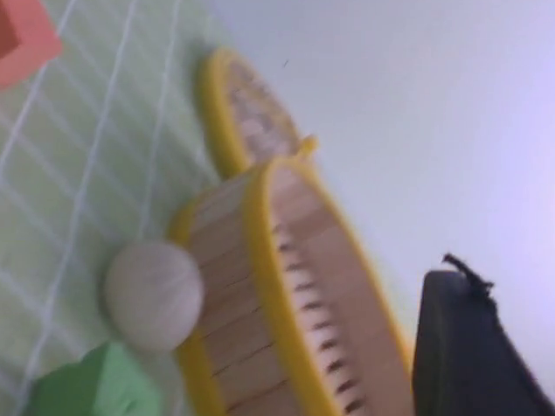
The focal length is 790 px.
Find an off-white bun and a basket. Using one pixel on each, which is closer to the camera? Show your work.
Off-white bun: at (154, 296), depth: about 36.4 cm
Basket: at (236, 296), depth: about 40.8 cm
Depths: 36.4 < 40.8
Answer: off-white bun
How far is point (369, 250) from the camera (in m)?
0.94
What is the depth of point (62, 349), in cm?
32.6
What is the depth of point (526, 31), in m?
0.80
